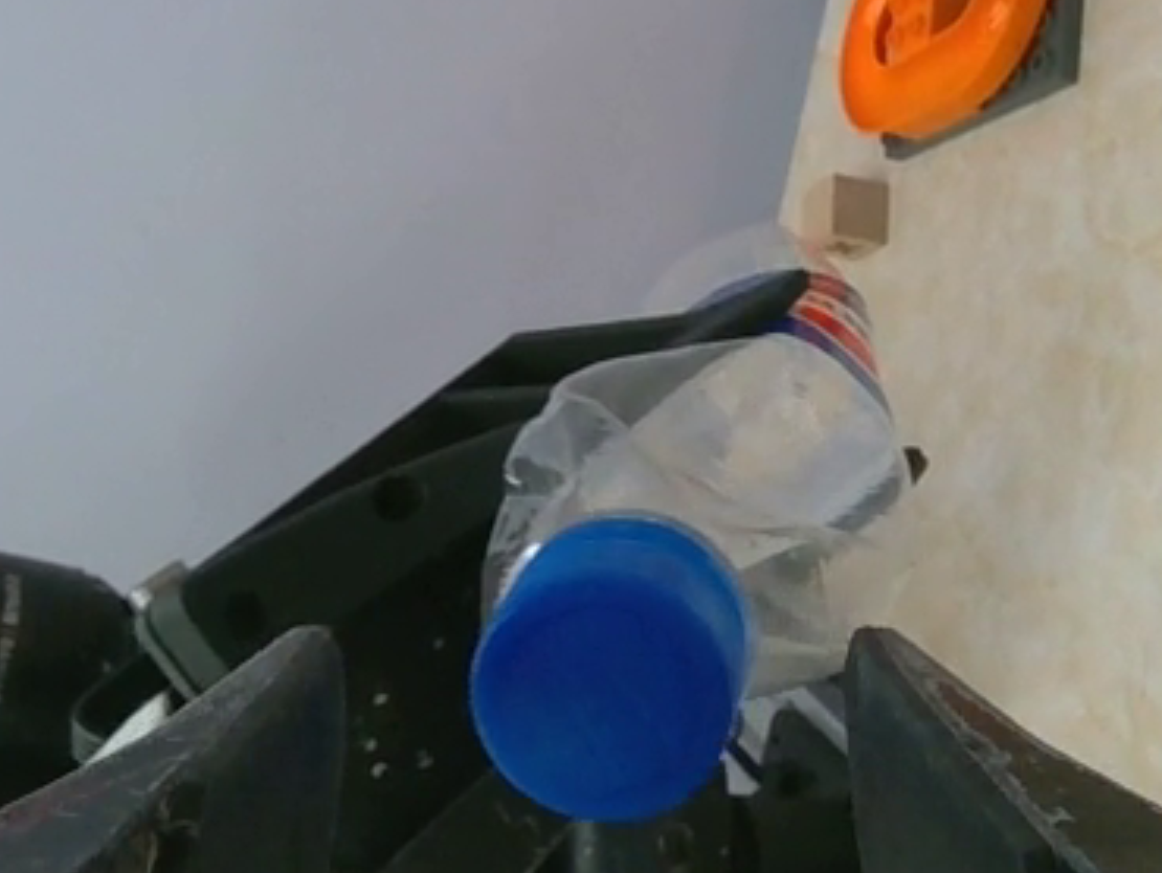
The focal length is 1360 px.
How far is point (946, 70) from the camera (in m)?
0.56
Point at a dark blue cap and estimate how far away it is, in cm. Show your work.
Location: (610, 670)
Endpoints: (564, 813), (662, 519)
Apparent size = sqrt((662 - 564)**2 + (813 - 519)**2) = 310 px
True size ~ 3.5 cm
Depth = focal length * true size / apparent size = 1360 * 3.5 / 310 = 15.4 cm
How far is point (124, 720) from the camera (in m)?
0.28
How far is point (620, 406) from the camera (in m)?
0.21
